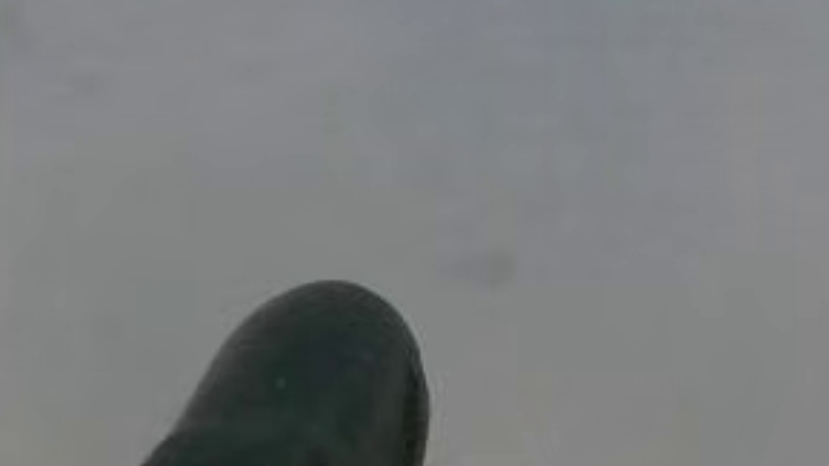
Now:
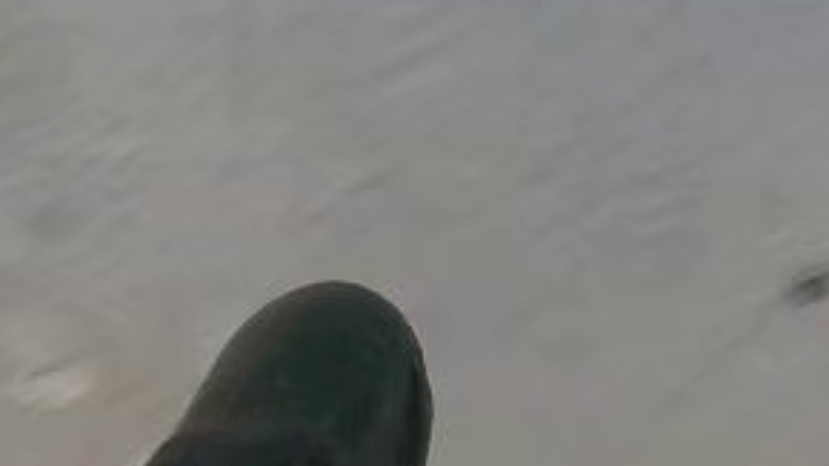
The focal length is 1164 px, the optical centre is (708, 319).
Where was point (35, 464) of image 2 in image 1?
out of view
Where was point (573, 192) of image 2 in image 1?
out of view
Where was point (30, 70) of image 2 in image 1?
out of view
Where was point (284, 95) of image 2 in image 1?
out of view
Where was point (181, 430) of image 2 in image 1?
on the gripper
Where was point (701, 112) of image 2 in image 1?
out of view
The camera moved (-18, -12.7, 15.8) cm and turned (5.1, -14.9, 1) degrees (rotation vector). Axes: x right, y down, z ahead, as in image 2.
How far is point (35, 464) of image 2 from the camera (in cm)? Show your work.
In image 1: out of view, so can't triangulate
Estimated depth ≈ 24.2 cm
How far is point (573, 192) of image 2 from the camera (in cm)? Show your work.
In image 1: out of view, so can't triangulate
Estimated depth ≈ 21.9 cm
